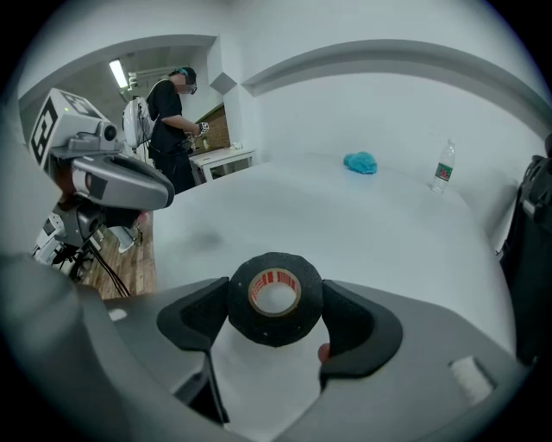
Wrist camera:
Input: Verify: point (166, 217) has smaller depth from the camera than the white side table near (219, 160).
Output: yes
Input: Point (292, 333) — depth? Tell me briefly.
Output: From the viewpoint of this photo, point (292, 333) is 3.0 in away.
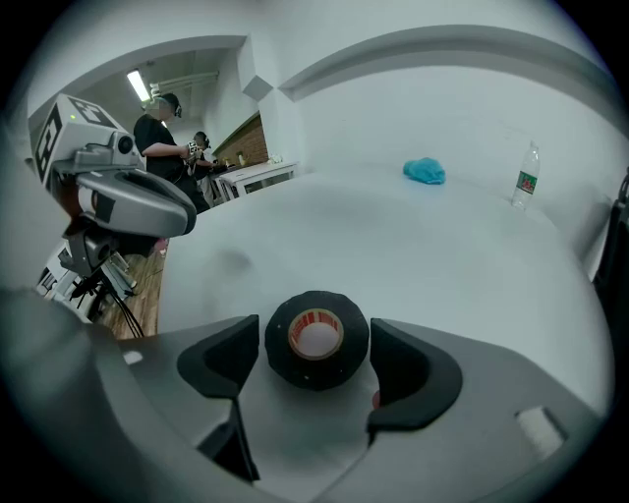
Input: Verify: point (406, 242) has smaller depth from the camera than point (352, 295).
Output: no
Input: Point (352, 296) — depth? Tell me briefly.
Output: From the viewpoint of this photo, point (352, 296) is 5.5 in away.
